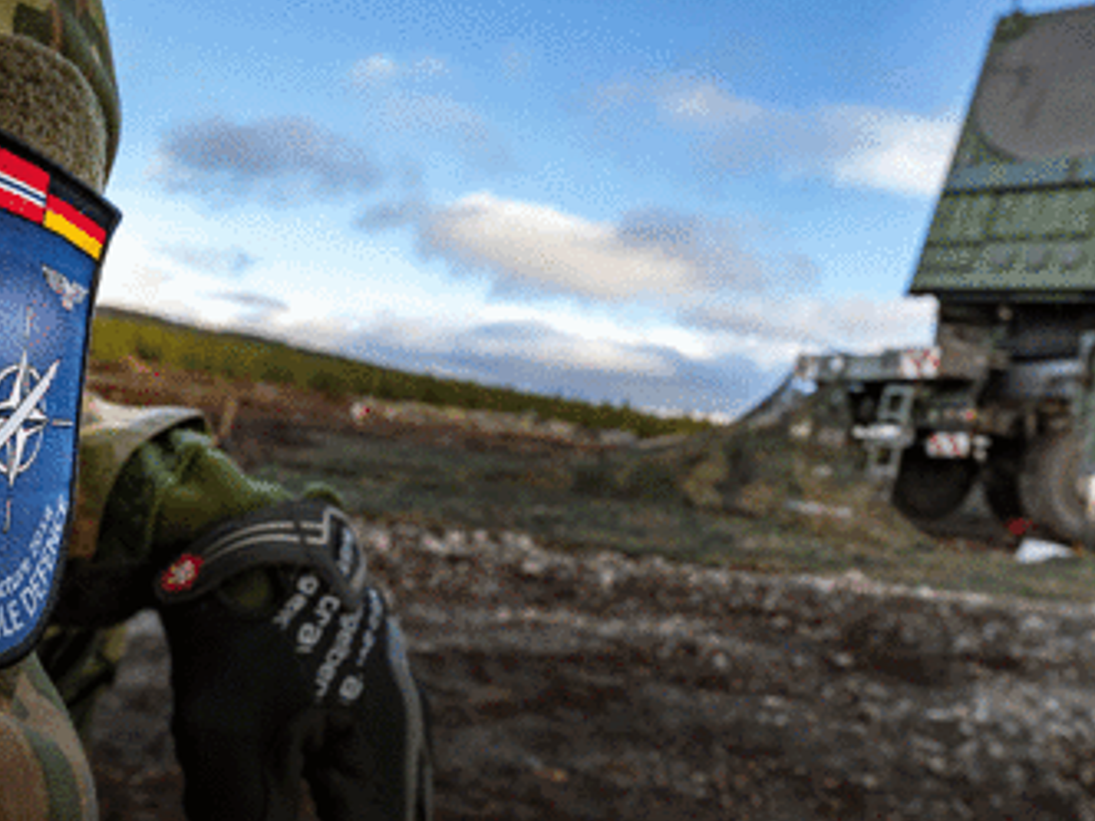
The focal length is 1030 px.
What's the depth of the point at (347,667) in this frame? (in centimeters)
39.4 cm.

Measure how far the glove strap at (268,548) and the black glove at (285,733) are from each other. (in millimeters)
68 mm.

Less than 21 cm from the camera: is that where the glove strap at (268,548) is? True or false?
False.

